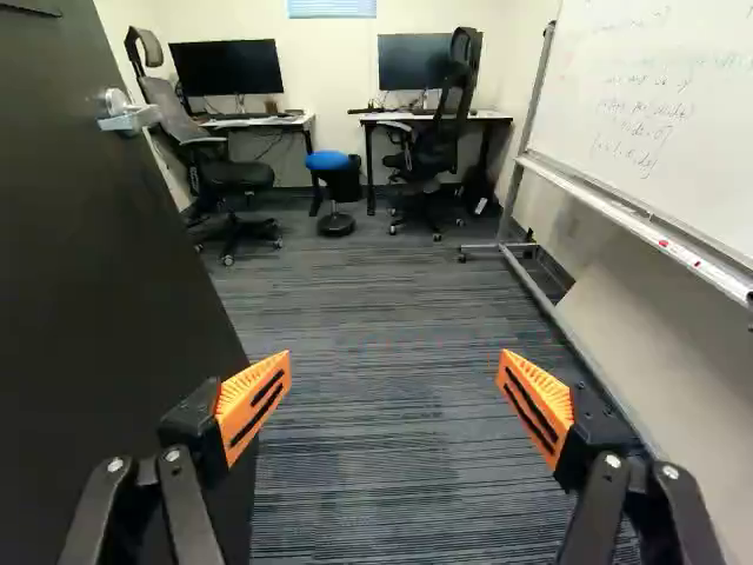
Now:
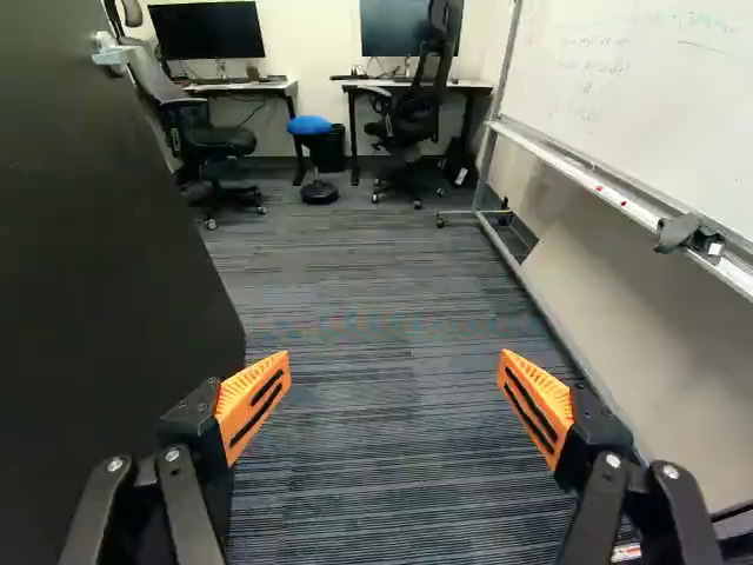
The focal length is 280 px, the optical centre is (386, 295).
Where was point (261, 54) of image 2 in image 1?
[280, 90]
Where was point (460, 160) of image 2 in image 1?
[480, 190]
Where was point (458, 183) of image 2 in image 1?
[477, 212]
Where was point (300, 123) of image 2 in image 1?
[318, 159]
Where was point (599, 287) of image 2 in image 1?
[656, 344]
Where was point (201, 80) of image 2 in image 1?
[221, 116]
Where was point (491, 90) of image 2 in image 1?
[511, 120]
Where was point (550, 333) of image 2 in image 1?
[595, 389]
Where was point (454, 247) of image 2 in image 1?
[479, 284]
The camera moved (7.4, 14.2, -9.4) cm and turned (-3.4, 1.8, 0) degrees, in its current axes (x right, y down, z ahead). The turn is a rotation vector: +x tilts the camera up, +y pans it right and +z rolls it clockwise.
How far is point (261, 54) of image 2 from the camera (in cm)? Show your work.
Same point in image 1: (280, 90)
Lens distortion: small
With the camera's turn undone = (280, 90) rotated by (3.4, -1.8, 0) degrees = (264, 60)
Disparity in y = 60 - 54 = 6 px, too small to triangulate
Estimated depth ≈ 232.0 cm
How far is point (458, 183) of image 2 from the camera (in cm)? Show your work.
Same point in image 1: (477, 212)
Lens distortion: small
With the camera's turn undone = (477, 212) rotated by (3.4, -1.8, 0) degrees = (469, 194)
Disparity in x = 469 - 458 = 11 px
Pixels from centre = 469 - 386 = 83 px
Depth = (focal length × move right - pixels from centre × move ahead) / disparity = (280 × 7.4 - 83 × (-9.4)) / 11 = (2072 - (-780.2)) / 11 = 2852.2 / 11 = 259.3 cm
